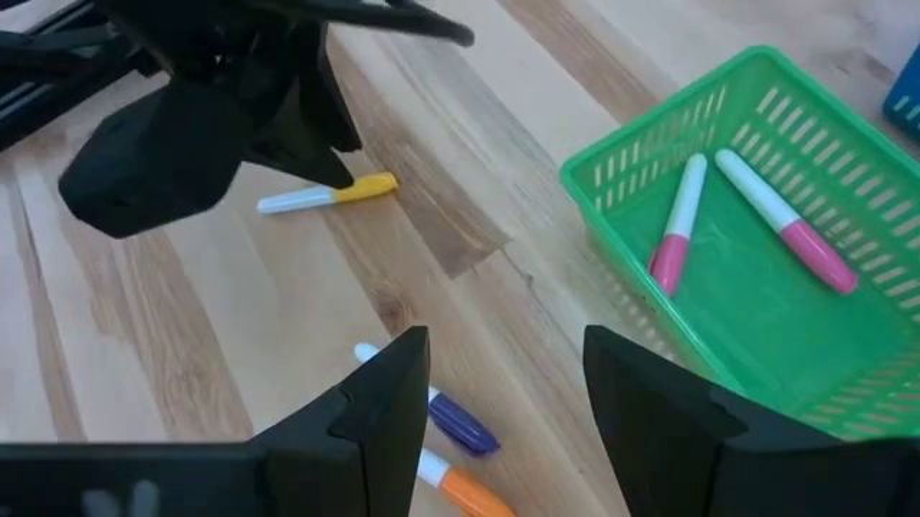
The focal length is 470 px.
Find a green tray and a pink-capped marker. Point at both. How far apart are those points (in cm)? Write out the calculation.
Green tray: pixel (810, 349), depth: about 21.2 cm
Pink-capped marker: pixel (810, 246), depth: about 21.6 cm
Difference across the image: about 4.8 cm
Depth difference = 21.6 - 21.2 = 0.4 cm
Straight-line distance = sqrt(difference across the image^2 + depth difference^2) = sqrt(4.8^2 + 0.4^2) = 4.8 cm
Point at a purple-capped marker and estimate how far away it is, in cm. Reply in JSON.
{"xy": [454, 421], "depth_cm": 22.1}
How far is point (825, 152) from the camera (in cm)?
20.2
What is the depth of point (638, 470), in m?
0.080
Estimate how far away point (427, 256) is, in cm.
26.3
